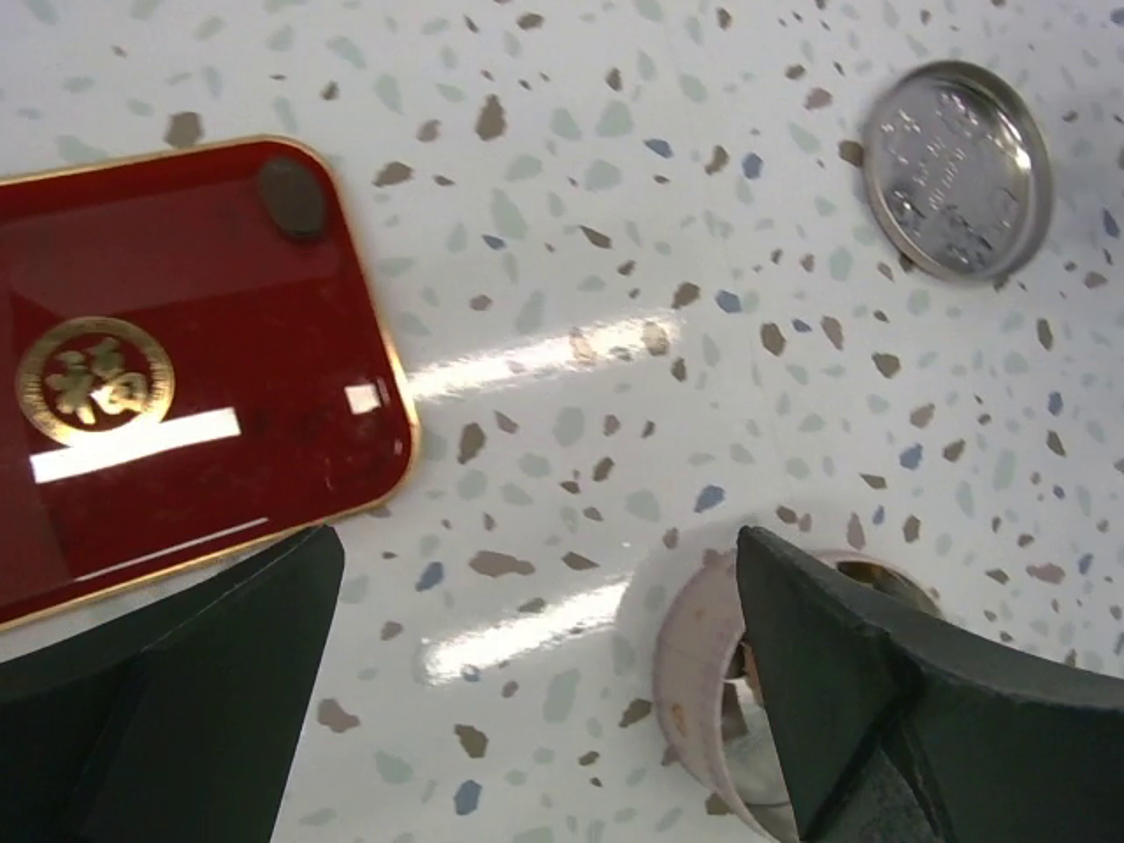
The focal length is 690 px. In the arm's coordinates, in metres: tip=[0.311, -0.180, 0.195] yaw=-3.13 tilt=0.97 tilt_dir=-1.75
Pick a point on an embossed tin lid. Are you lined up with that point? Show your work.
Embossed tin lid: pixel (958, 162)
Spot straight below the gripper: (446, 518)
Gap right in the image ≈ 0.312 m
Gap up in the image ≈ 0.219 m
Image right, in the arm's axes = (cos(yaw), sin(yaw)) = (cos(-3.13), sin(-3.13)) = (-1.000, -0.012)
Image up, in the arm's axes = (-sin(yaw), cos(yaw)) = (0.012, -1.000)
Move = gap right * image right + gap up * image up = 0.312 * (-1.000, -0.012) + 0.219 * (0.012, -1.000) = (-0.309, -0.223) m
Target = tip + move = (0.311, -0.180) + (-0.309, -0.223) = (0.002, -0.403) m
Distance to move = sqrt((-0.309)^2 + (-0.223)^2) = 0.381 m
Lined up (within 0.02 m)? 0.381 >= 0.02, so no
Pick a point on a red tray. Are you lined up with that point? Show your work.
Red tray: pixel (204, 403)
Spot straight below the gripper: (446, 518)
Gap right in the image ≈ -0.105 m
Gap up in the image ≈ 0.050 m
Image right, in the arm's axes = (cos(yaw), sin(yaw)) = (cos(-3.13), sin(-3.13)) = (-1.000, -0.012)
Image up, in the arm's axes = (-sin(yaw), cos(yaw)) = (0.012, -1.000)
Move = gap right * image right + gap up * image up = -0.105 * (-1.000, -0.012) + 0.050 * (0.012, -1.000) = (0.106, -0.049) m
Target = tip + move = (0.311, -0.180) + (0.106, -0.049) = (0.417, -0.229) m
Distance to move = sqrt(0.106^2 + (-0.049)^2) = 0.117 m
Lined up (within 0.02 m)? 0.117 >= 0.02, so no
